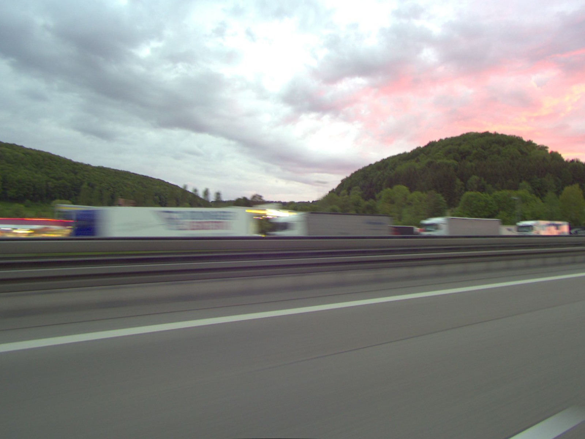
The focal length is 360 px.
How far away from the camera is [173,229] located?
32036mm

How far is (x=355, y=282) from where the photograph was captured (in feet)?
32.7

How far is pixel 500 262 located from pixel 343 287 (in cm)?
712

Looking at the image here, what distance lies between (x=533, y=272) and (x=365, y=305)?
30.8 feet

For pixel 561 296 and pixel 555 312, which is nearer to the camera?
pixel 555 312

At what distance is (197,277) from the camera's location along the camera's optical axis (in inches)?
263

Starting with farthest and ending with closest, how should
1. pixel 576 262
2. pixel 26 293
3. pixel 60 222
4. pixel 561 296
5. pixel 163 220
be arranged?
pixel 60 222
pixel 163 220
pixel 576 262
pixel 561 296
pixel 26 293

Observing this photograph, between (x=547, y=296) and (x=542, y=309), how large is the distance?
1.71 m

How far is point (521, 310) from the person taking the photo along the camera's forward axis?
695 centimetres

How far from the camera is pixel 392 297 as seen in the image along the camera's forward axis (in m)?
7.99

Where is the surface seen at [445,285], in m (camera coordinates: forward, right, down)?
(9.92, 4.12, 1.71)

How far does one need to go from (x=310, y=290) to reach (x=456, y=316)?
3.19m

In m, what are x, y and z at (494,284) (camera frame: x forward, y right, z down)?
(10.29, 5.62, 1.73)

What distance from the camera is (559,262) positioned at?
16.9 meters

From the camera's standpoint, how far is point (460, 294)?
28.0ft

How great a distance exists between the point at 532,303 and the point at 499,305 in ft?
2.86

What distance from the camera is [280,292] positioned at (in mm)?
7984

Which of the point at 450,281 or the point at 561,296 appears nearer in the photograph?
the point at 561,296

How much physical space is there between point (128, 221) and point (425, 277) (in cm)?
2633

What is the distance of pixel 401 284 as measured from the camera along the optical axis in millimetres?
9878

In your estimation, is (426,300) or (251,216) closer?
(426,300)

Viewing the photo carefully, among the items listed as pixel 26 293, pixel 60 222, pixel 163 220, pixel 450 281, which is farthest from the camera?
pixel 60 222

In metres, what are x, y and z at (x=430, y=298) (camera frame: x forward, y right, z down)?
(7.94, 3.00, 1.65)
